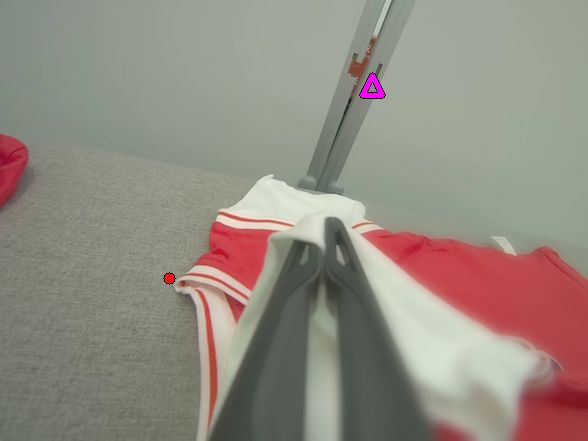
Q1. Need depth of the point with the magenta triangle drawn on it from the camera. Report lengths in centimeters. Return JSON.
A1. {"value_cm": 55.1}

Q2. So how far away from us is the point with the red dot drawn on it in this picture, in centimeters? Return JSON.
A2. {"value_cm": 19.4}

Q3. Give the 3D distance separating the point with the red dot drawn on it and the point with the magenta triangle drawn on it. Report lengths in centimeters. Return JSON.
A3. {"value_cm": 51.5}

